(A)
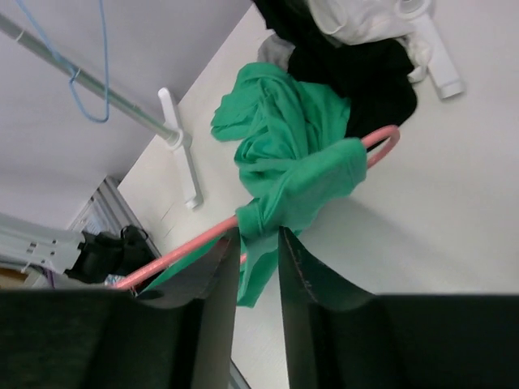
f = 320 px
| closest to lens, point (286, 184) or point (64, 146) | point (286, 184) |
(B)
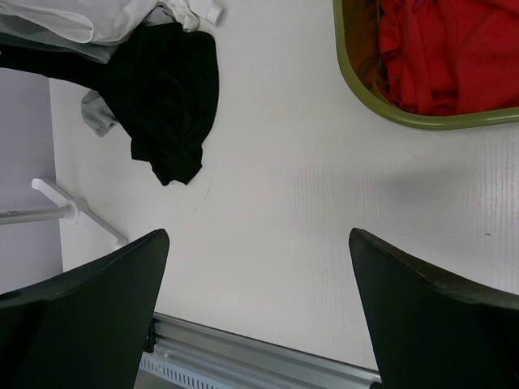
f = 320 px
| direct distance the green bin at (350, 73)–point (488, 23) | 10.3cm |
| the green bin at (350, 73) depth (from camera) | 22.6cm |
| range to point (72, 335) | 7.6cm |
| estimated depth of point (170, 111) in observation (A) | 76.0cm |
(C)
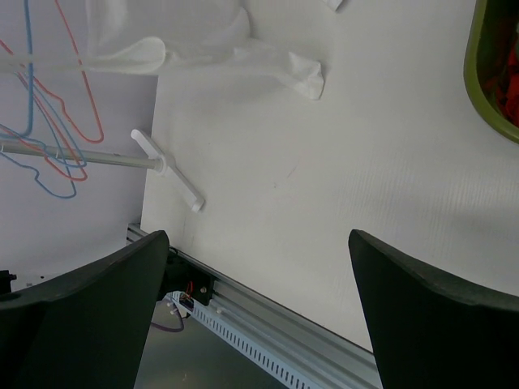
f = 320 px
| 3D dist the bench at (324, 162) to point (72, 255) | 73.3cm |
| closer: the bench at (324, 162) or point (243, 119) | the bench at (324, 162) |
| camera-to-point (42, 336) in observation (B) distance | 6.6cm |
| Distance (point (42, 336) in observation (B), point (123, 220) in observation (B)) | 63.3cm |
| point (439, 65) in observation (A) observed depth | 45.1cm |
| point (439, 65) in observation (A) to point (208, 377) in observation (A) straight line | 52.0cm |
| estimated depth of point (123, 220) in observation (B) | 65.2cm |
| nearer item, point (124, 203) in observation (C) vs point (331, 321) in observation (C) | point (331, 321) in observation (C) |
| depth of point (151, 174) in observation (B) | 59.6cm |
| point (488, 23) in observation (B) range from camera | 22.3cm |
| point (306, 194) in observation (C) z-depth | 52.8cm |
